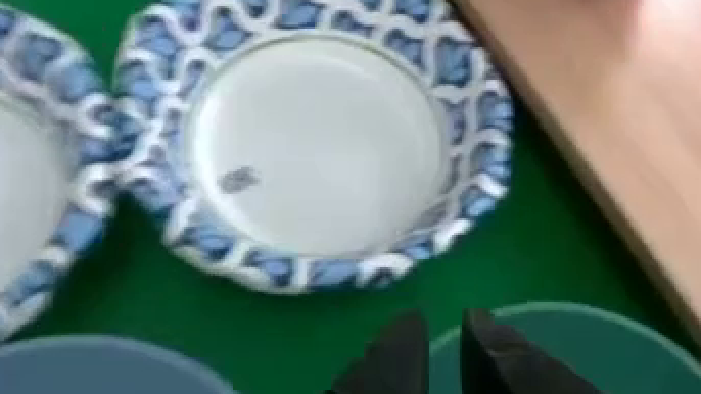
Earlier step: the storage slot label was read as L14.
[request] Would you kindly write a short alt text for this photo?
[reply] A blurry view from above of blue-and-white patterned plates on a green surface, with a robot gripper at the bottom edge.
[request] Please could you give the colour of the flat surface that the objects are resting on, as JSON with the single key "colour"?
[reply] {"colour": "green"}
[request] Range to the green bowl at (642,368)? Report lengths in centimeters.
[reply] 23.8 cm
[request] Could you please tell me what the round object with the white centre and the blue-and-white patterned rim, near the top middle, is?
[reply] It is a plate with a decorative rim.
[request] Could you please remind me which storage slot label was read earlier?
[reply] Slot label L14
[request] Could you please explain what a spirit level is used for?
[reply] A spirit level is used to check whether a surface is perfectly horizontal or vertical.
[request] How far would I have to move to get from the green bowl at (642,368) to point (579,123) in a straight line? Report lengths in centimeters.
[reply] 12.0 cm
